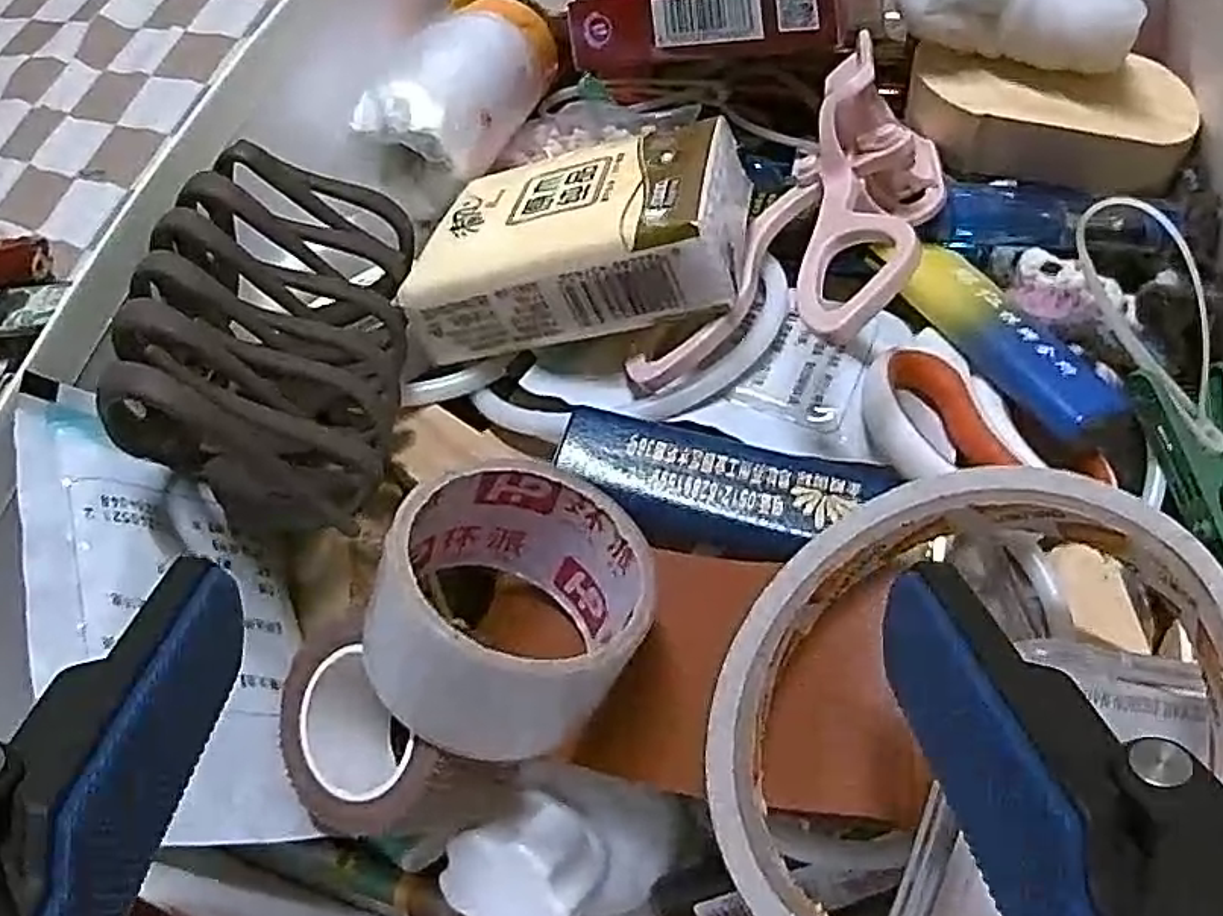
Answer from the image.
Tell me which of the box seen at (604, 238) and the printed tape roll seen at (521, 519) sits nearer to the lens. The printed tape roll.
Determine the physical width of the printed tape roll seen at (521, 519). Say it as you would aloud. Four centimetres.
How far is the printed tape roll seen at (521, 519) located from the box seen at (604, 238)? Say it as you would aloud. Six centimetres.
